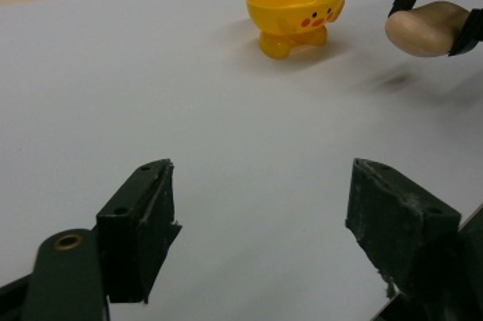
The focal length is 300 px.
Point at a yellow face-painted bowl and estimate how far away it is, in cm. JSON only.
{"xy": [289, 13], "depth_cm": 29.3}
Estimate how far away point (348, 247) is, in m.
0.190
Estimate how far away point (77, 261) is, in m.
0.058
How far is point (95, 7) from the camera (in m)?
0.393
